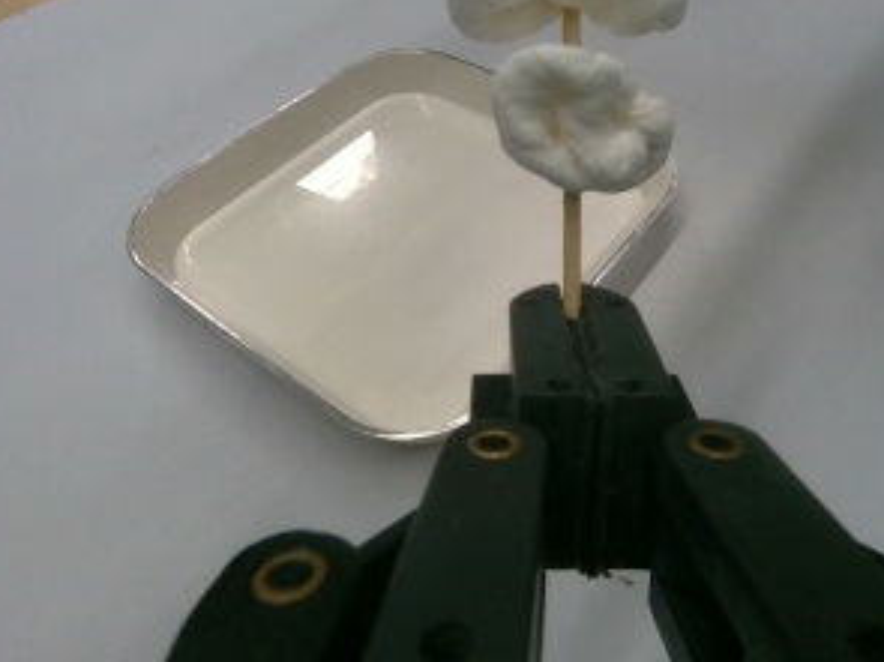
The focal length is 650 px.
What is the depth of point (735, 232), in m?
0.232
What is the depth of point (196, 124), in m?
0.287
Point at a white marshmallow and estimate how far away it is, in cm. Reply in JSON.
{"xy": [585, 127], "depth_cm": 9.9}
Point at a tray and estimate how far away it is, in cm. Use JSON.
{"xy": [352, 235], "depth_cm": 23.7}
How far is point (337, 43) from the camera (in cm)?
32.7
